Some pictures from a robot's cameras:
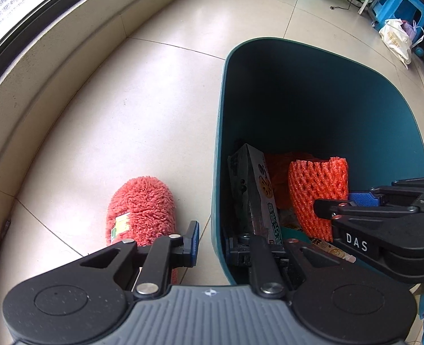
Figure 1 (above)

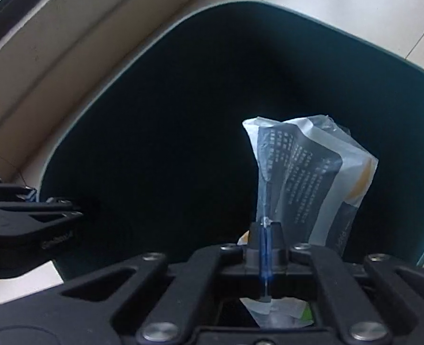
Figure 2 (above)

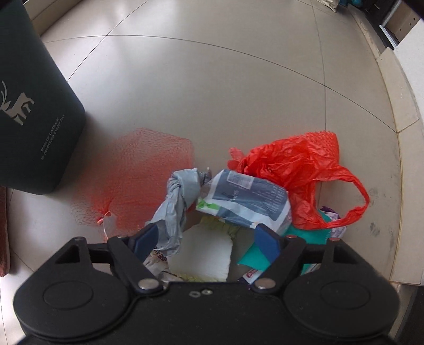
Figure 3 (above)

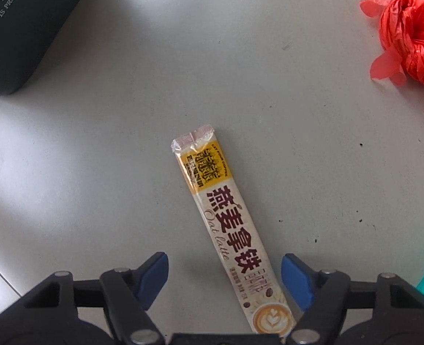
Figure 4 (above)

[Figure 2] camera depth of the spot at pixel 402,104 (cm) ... 19.6
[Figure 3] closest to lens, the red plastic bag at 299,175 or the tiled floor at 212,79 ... red plastic bag
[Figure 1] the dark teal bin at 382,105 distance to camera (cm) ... 18.6
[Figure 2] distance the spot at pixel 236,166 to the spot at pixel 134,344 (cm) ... 31.9
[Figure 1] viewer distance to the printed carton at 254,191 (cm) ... 32.9
